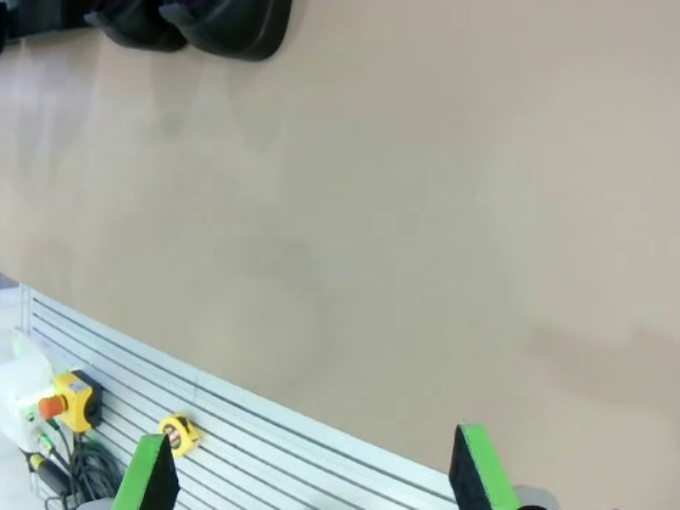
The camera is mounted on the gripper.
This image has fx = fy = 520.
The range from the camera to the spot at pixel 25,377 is 80.3 cm.
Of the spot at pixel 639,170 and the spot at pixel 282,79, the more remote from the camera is the spot at pixel 282,79.
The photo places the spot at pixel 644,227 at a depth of 29.0 cm.
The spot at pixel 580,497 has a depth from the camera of 31.4 cm.
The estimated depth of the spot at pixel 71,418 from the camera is 75.0 cm.
